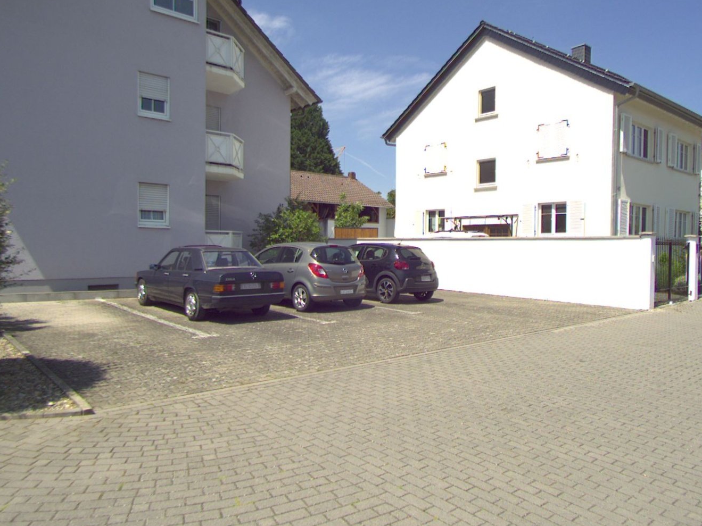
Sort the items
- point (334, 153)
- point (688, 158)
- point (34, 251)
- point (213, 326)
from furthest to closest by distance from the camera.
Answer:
1. point (334, 153)
2. point (688, 158)
3. point (34, 251)
4. point (213, 326)

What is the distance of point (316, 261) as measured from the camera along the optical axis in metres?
11.3

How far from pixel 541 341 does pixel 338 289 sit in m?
4.48

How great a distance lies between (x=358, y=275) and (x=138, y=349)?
5619 millimetres

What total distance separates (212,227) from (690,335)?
45.1ft

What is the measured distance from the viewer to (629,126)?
18204 millimetres

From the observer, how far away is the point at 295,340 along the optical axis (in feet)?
26.3

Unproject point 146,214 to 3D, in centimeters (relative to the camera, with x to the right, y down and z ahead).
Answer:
(-559, -128, 1444)

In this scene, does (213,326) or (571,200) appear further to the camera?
(571,200)

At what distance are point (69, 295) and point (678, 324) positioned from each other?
43.7ft

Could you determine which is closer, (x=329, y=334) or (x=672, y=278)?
(x=329, y=334)

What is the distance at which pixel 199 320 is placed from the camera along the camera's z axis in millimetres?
9798

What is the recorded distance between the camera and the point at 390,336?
846cm

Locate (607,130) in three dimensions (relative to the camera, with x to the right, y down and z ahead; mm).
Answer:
(8774, -4388, 17967)

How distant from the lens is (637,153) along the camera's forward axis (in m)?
18.9

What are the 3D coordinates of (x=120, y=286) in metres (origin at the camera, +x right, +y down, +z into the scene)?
(-6.04, 0.58, 13.87)

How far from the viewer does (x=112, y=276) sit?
45.1ft

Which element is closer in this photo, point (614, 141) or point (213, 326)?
point (213, 326)

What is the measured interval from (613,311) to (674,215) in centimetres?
1186

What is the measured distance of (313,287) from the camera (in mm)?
11219

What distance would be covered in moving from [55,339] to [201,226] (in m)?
9.86

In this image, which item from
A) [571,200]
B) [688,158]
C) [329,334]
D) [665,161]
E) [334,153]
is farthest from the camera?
[334,153]

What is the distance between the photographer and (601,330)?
31.4ft
